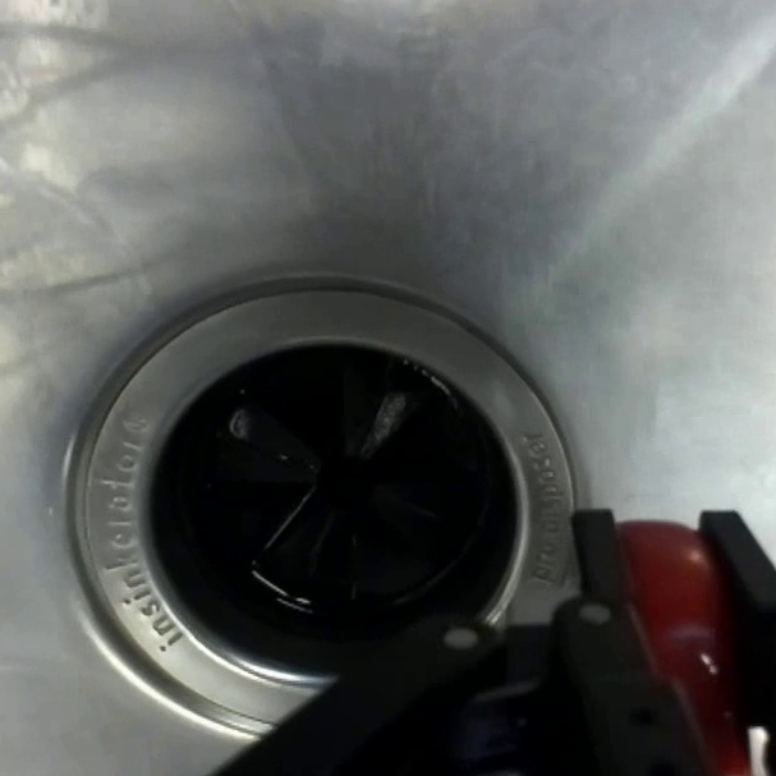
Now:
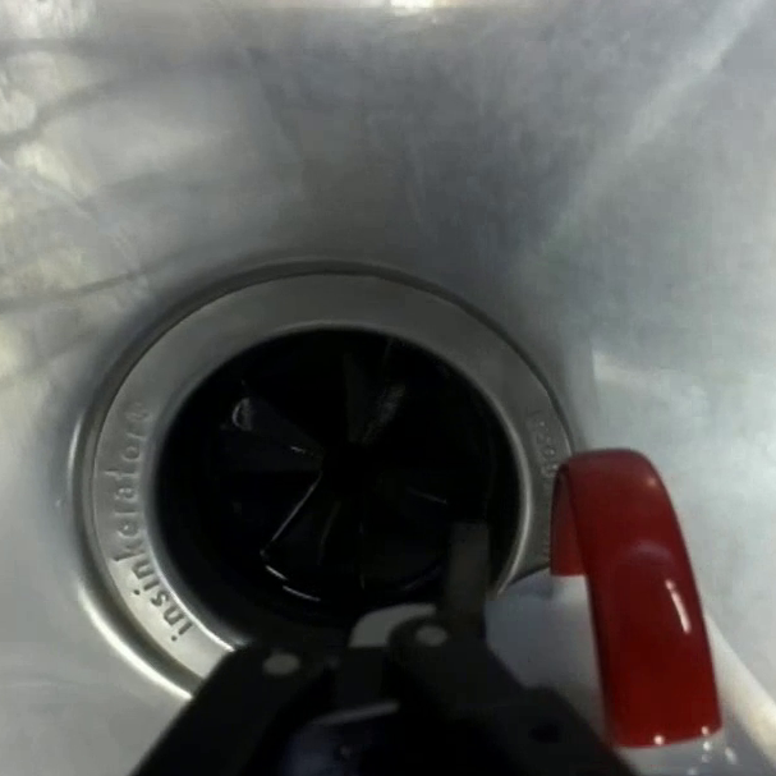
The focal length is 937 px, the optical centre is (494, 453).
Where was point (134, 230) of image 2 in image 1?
[139, 239]
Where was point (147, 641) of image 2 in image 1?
[136, 650]
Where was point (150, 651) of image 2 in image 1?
[139, 661]
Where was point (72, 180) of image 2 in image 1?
[76, 184]
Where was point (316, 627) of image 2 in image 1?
[306, 638]
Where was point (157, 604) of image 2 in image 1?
[148, 613]
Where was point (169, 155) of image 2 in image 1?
[178, 164]
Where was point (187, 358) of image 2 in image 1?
[188, 369]
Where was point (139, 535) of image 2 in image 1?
[132, 544]
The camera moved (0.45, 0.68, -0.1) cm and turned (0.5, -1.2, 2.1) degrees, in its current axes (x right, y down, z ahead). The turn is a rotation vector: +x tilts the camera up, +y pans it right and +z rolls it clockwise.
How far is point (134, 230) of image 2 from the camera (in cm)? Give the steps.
Match in image 1: (139, 239)
Lens distortion: small
With the camera's turn undone = (139, 239) rotated by (-0.5, 1.2, -2.1) degrees = (155, 262)
Disparity in y = 262 - 230 = 32 px
Pixels from centre = 262 - 453 = -191 px
Depth = (focal length * move down - pixels from centre * move ahead) / disparity = (937 * 0.68 - (-191) * (-0.1)) / 32 = (637.16 - 19.1) / 32 = 618.06 / 32 = 19.3 cm
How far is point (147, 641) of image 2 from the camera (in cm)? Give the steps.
Match in image 1: (136, 650)
Lens distortion: small
With the camera's turn undone = (136, 650) rotated by (-0.5, 1.2, -2.1) degrees = (165, 670)
Disparity in y = 670 - 641 = 29 px
Pixels from centre = 670 - 453 = 217 px
Depth = (focal length * move down - pixels from centre * move ahead) / disparity = (937 * 0.68 - 217 * (-0.1)) / 29 = (637.16 - (-21.7)) / 29 = 658.86 / 29 = 22.7 cm
